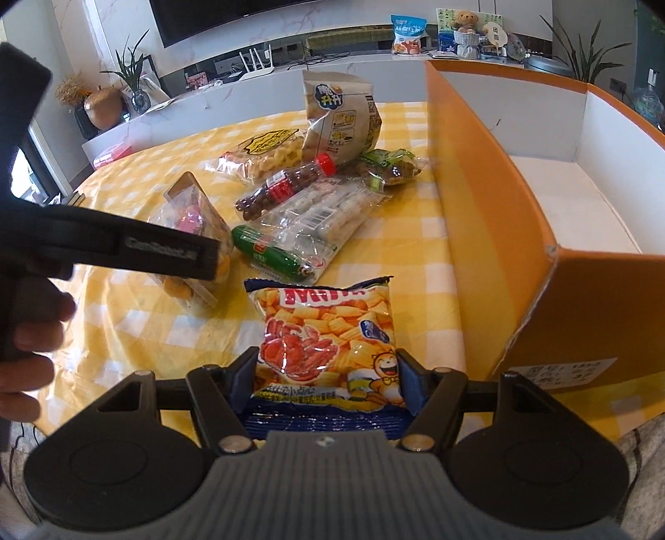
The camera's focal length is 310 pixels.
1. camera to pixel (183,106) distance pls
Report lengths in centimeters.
160.1 cm.
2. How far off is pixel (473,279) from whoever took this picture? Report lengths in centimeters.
Looks like 16.1 cm.
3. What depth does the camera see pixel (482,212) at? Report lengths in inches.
Close to 5.4 in.
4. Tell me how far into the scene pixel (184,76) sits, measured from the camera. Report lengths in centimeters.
It's roughly 168.5 cm from the lens.
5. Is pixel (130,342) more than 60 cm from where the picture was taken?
no
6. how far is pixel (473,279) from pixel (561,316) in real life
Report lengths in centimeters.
Looks like 7.7 cm.
